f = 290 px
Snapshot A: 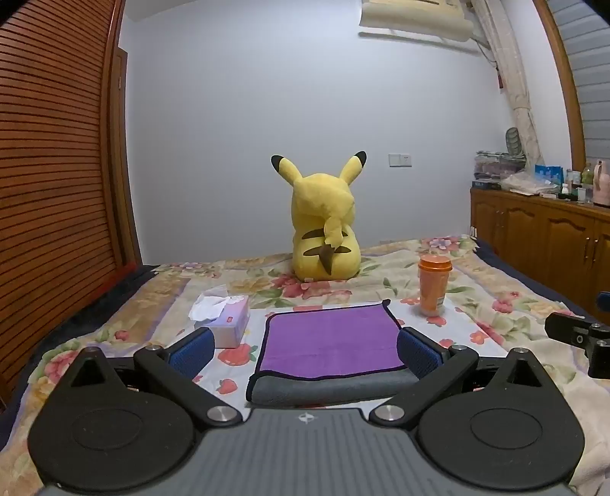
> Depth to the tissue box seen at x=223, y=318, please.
56.2 cm
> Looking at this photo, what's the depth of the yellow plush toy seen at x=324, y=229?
91.7 cm
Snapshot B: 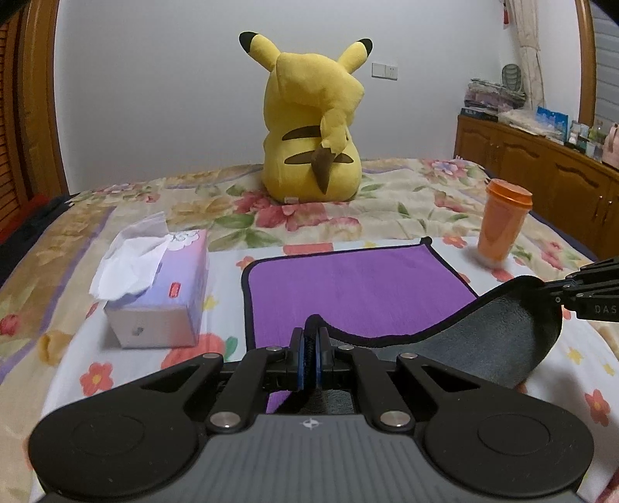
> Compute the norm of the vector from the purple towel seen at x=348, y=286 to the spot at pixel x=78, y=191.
183.9 cm
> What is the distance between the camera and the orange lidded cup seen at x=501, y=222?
36.8 cm
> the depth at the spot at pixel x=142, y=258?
27.0 cm
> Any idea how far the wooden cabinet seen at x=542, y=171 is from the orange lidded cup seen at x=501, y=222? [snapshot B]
119.4 cm
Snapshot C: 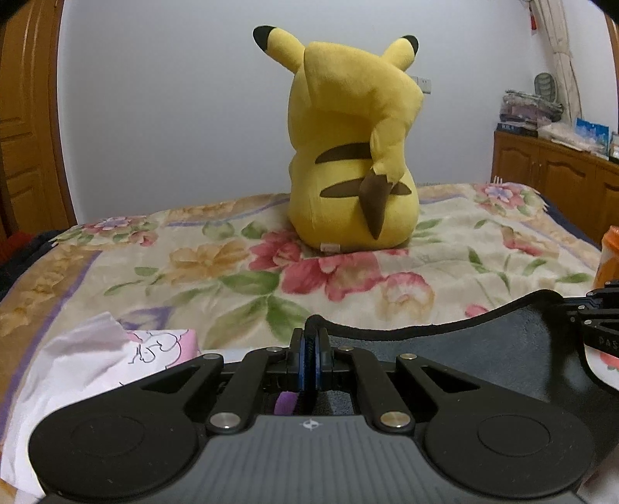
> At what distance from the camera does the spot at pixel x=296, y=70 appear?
45.9 cm
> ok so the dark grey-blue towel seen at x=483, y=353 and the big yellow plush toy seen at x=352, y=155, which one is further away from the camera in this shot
the big yellow plush toy
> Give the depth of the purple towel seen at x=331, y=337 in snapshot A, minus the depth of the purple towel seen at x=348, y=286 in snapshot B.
22.1 cm
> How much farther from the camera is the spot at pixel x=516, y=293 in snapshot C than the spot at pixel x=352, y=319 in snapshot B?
4.6 cm
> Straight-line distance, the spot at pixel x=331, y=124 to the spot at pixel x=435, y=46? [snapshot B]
154.3 cm
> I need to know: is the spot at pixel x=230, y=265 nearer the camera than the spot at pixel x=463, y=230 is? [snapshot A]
yes
